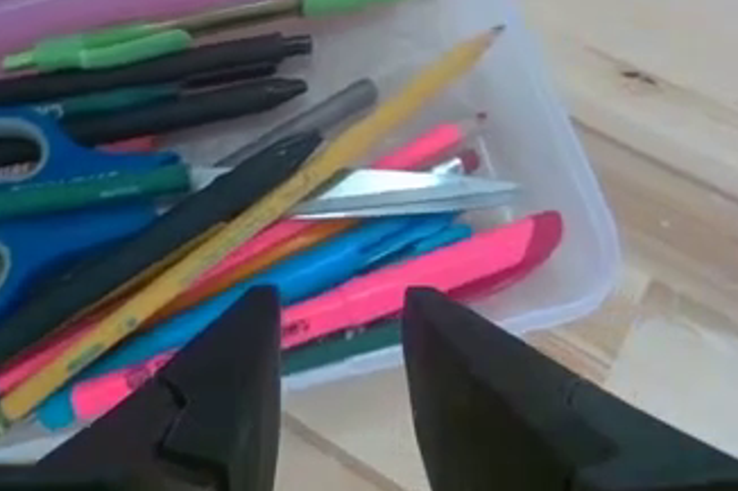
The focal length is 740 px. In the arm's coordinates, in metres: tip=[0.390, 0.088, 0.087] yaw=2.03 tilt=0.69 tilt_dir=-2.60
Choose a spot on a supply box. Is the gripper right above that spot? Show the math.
Supply box: at (521, 308)
Where the gripper would land: (338, 368)
Gap right in the picture ≈ 0.053 m
Gap up in the picture ≈ 0.016 m
Picture right, in the arm's axes = (cos(yaw), sin(yaw)) = (cos(2.03), sin(2.03)) = (-0.443, 0.896)
Picture up, in the arm's axes = (-sin(yaw), cos(yaw)) = (-0.896, -0.443)
Move = gap right * picture right + gap up * picture up = 0.053 * (-0.443, 0.896) + 0.016 * (-0.896, -0.443) = (-0.038, 0.040) m
Goal = tip + move = (0.390, 0.088) + (-0.038, 0.040) = (0.352, 0.128) m
Length of the move = sqrt((-0.038)^2 + 0.040^2) = 0.055 m
Lined up (within 0.02 m)? 0.055 >= 0.02, so no
